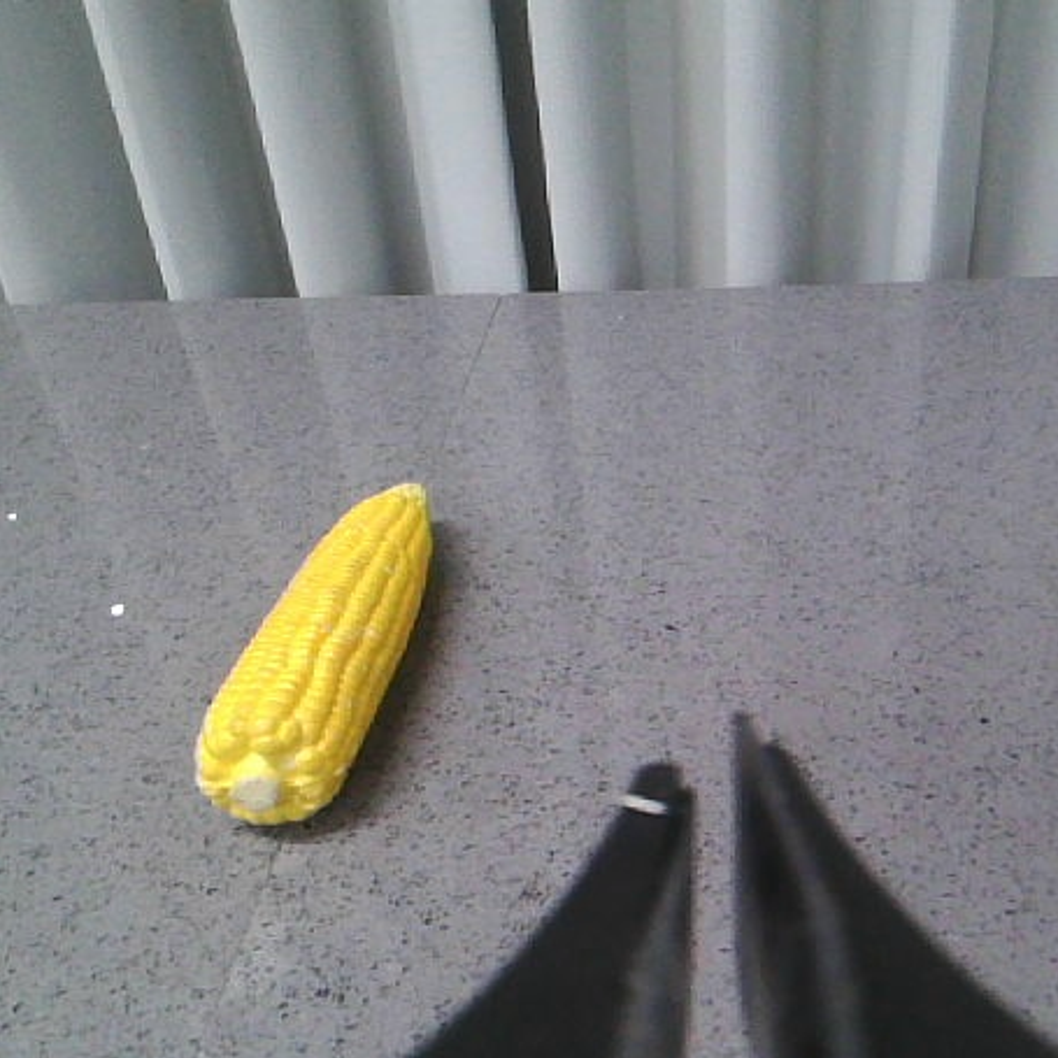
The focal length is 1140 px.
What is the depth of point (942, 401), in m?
0.610
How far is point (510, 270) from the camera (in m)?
0.763
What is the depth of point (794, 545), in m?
0.504
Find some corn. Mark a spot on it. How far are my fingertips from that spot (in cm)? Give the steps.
Where the fingertips would meet: at (727, 845), depth ≈ 11.7 cm
Corn: at (289, 719), depth ≈ 35.4 cm
Ahead = object depth - fingertip depth = 35.4 - 11.7 = 23.7 cm
Right of the fingertips ≈ -12.9 cm
Down from the fingertips ≈ 2.6 cm
Total distance = √(ahead² + right² + down²) = √(23.7² + (-12.9)² + 2.6²) = 27.1 cm
